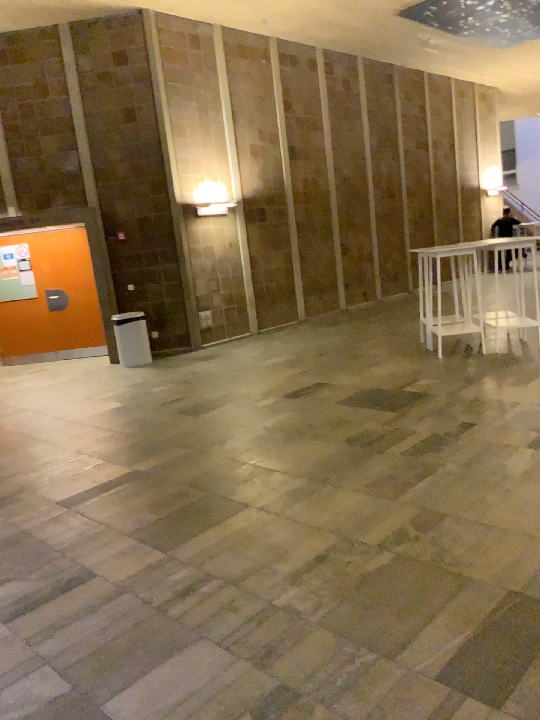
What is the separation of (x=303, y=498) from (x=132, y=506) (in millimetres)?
1021

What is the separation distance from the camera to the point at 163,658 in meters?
2.18

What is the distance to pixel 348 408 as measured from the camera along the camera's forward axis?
493 cm

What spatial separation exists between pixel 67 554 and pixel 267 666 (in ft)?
4.64

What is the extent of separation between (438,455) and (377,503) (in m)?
0.74

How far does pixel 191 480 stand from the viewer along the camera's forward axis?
3812 mm

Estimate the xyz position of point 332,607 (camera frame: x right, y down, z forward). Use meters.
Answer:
(0.25, 1.01, 2.35)

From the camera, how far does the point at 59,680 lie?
2.14 meters

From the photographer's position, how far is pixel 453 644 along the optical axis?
207 cm

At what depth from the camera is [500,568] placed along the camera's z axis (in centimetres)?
247

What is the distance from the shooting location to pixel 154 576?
2.74 m

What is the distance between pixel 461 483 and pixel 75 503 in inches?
90.1

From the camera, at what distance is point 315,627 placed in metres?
2.25

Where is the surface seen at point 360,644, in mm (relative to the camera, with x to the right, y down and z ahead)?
(325, 1040, 2129)

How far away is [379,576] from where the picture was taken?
2516 mm

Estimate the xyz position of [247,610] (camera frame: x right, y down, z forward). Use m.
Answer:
(-0.09, 1.04, 2.41)
